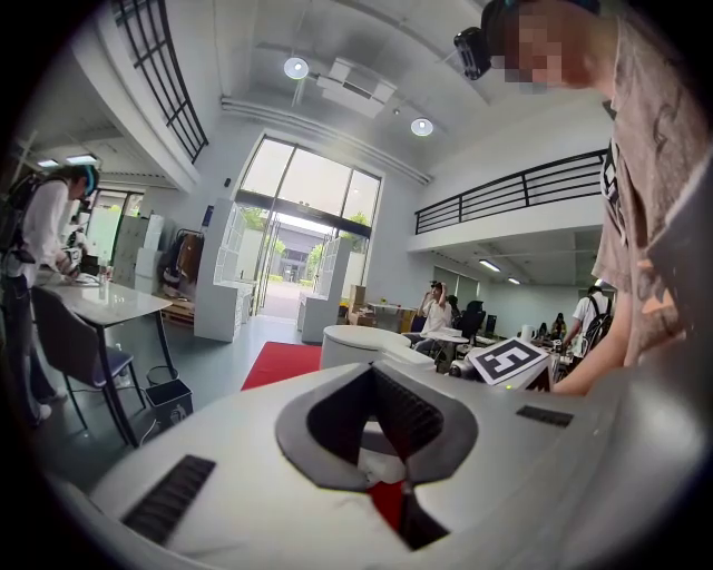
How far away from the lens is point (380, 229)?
407.9cm

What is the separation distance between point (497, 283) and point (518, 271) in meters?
1.638

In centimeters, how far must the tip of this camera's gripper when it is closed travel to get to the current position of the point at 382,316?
390.3

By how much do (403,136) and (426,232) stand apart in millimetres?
2770

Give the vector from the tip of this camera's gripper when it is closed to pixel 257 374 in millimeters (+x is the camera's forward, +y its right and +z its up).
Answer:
(277, -300, -201)

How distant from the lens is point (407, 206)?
440.7cm

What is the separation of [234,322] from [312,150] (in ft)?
13.598

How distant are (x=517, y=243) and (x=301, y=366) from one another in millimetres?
4150

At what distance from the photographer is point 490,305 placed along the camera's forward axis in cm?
579.4

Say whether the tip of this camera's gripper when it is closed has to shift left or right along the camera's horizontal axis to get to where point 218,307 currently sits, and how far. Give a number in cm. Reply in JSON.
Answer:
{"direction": "left", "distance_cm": 189.8}

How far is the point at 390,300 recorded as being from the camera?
13.976ft

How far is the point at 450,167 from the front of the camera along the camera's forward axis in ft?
11.722

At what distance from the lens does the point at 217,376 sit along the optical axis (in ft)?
3.617

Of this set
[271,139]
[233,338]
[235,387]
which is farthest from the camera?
[271,139]

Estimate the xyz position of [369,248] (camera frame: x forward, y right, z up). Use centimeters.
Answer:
(403.6, 14.2, 83.6)

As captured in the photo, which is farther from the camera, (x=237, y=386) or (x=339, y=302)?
(x=339, y=302)

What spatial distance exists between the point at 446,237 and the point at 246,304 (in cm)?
415.5

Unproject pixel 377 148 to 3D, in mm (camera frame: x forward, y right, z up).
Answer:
(3457, 330, 3289)

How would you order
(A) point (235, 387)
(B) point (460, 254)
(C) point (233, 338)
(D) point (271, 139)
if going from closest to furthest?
(A) point (235, 387) < (C) point (233, 338) < (D) point (271, 139) < (B) point (460, 254)

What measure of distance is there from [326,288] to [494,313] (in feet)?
21.170

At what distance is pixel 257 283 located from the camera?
317.0 centimetres

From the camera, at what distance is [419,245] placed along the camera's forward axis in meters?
4.125

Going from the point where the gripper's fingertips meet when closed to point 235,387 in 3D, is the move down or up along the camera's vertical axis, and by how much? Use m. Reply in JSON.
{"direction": "down", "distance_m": 0.828}

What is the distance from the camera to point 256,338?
7.036 feet

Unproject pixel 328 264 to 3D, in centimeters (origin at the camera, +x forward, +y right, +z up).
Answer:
(312.0, -66.8, 35.3)

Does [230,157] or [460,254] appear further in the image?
[460,254]

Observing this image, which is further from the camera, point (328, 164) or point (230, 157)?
point (328, 164)
